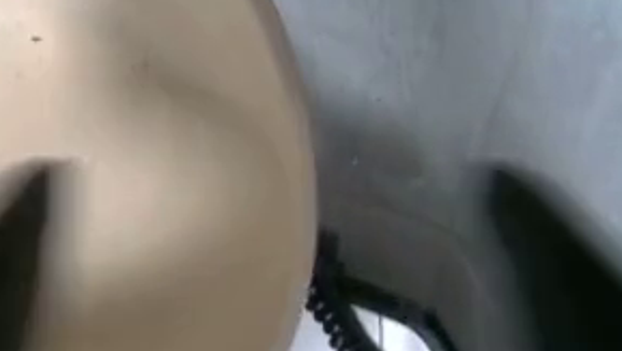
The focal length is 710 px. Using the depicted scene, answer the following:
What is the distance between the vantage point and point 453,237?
2.214 ft

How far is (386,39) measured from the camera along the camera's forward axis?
25.88 inches

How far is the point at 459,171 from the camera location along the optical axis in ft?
2.20

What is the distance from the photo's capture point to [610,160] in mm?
647

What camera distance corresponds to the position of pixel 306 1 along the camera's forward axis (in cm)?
66.2

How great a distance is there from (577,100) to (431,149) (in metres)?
0.13

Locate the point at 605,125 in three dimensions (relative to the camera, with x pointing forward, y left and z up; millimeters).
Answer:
(644, -251, 42)

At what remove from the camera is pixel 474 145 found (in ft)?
2.17

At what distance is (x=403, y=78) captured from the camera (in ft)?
2.17

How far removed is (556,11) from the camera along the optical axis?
63.6cm

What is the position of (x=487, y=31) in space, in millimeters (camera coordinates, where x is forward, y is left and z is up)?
(646, -152, 126)

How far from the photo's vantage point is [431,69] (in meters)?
0.66

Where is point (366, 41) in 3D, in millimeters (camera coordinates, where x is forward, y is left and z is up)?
(660, -49, 122)
